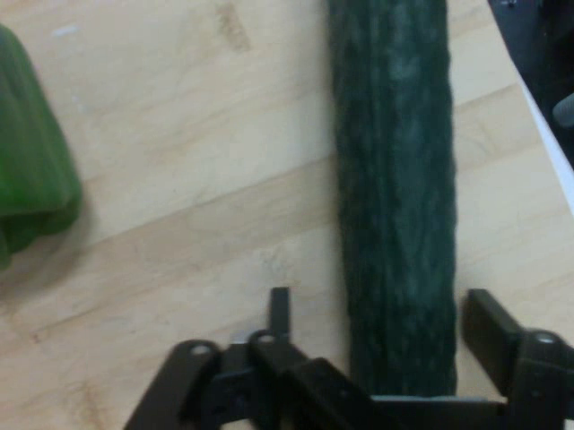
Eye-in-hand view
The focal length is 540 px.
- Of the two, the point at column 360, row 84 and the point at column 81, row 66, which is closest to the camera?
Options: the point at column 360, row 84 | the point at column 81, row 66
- the point at column 360, row 84
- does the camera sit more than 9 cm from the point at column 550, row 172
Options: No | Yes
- Yes
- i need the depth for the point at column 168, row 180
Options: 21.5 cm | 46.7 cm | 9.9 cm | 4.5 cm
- 21.5 cm
